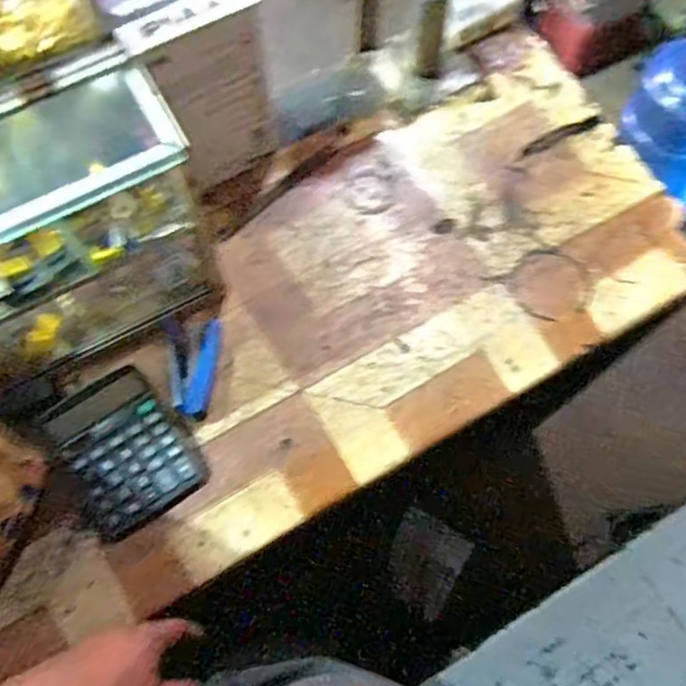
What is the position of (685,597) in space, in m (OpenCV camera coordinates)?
(0.542, 0.404, 0.982)

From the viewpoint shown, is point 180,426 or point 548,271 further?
point 548,271

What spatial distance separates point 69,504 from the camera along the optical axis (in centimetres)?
60.9

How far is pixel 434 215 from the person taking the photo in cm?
77.2

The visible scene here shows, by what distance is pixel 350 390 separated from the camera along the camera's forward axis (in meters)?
0.68

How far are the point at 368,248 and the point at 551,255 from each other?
0.701 feet

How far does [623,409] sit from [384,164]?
0.63 meters

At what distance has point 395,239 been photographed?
0.77 meters

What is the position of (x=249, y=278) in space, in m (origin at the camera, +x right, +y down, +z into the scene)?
(-0.110, -0.075, 0.730)

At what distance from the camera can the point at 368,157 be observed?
0.80m

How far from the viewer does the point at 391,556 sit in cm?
94.6

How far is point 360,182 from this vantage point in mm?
791

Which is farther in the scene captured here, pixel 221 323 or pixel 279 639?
pixel 279 639

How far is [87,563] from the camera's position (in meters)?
0.61

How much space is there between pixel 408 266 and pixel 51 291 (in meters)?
0.39

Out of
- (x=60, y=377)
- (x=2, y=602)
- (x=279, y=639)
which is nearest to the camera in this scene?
(x=2, y=602)

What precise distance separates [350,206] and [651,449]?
2.215 ft

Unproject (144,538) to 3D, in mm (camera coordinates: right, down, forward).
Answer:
(-201, 198, 617)

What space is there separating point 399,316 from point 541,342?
0.17 metres

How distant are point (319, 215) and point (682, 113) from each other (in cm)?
122.2

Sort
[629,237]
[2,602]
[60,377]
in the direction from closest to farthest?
[2,602]
[60,377]
[629,237]

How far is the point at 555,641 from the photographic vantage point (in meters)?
0.94

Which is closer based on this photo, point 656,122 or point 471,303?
point 471,303
